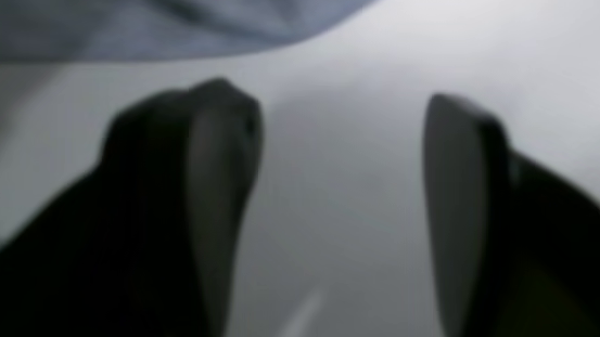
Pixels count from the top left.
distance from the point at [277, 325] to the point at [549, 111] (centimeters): 28
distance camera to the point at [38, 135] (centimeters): 22
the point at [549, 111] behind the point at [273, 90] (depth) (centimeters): 16
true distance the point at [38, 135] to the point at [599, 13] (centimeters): 43
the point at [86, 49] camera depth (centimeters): 23
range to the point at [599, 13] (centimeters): 47
